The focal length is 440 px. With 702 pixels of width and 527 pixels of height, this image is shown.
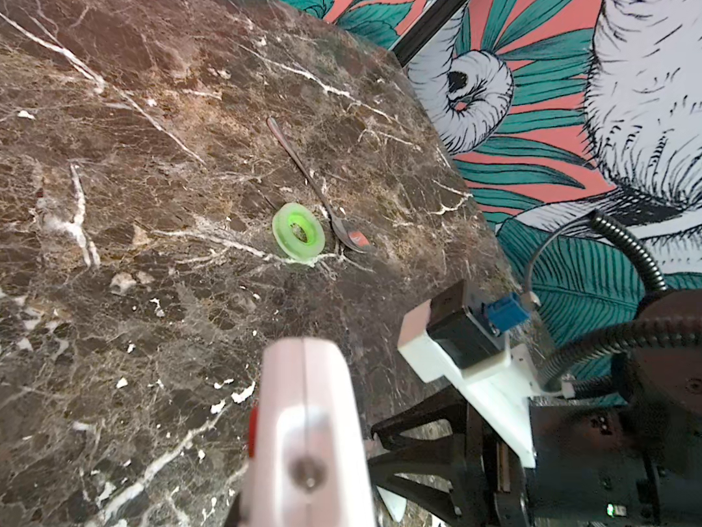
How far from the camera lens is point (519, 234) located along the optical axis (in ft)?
2.615

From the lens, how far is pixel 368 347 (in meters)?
0.396

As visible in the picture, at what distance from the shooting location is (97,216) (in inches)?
10.47

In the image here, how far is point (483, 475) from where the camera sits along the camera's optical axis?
0.250 metres

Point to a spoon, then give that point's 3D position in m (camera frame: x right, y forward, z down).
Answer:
(315, 190), at (-0.039, 0.450, -0.071)

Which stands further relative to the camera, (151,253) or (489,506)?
(151,253)

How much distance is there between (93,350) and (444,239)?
0.467m

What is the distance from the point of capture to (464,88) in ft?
2.743

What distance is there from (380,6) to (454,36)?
15.9cm

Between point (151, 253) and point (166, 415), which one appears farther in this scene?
point (151, 253)

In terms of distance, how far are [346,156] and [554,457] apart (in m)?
0.374

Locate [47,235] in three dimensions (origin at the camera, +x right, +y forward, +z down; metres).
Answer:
(-0.180, 0.238, -0.015)

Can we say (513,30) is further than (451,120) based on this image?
No

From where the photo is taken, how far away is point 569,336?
75.6 centimetres

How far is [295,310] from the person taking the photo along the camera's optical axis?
35.4 centimetres

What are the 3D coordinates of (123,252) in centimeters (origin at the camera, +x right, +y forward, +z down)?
(-14.8, 26.7, -0.7)

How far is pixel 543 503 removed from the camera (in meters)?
0.249

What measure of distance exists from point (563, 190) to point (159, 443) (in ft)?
2.331
